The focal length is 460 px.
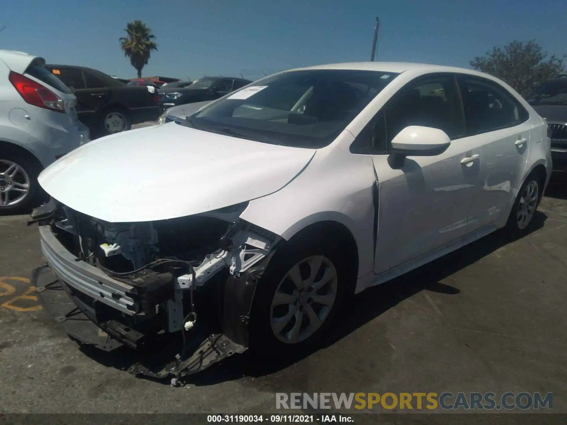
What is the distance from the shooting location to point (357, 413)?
2350 millimetres

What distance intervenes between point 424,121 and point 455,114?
0.42 m

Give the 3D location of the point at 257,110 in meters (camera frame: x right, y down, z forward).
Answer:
(-0.20, -0.76, 3.45)

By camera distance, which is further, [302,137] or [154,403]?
[302,137]

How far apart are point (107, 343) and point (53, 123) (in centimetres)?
324

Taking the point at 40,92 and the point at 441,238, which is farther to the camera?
the point at 40,92

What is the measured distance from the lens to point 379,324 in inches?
124

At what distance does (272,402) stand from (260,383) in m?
0.15

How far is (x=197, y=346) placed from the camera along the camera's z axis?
7.72 feet

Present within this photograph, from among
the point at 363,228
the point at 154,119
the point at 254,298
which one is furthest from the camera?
the point at 154,119

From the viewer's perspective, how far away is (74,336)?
244cm

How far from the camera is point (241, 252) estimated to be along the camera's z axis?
2.28 m

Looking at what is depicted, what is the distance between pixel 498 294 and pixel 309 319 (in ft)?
6.20

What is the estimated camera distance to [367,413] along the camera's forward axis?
7.73 ft

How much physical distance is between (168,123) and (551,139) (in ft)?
18.2

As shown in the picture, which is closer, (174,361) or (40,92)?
(174,361)

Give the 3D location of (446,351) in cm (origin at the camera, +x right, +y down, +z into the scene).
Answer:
(103, 88, 290)

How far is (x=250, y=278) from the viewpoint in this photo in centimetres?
226

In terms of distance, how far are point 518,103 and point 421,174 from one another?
2.07 meters

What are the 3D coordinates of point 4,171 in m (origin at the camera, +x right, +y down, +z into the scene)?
(-2.84, -0.42, 4.68)

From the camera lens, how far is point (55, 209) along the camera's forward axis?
2.79m

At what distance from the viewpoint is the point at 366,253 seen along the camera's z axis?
2.87 m

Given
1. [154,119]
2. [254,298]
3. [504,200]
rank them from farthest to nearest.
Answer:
[154,119] > [504,200] > [254,298]
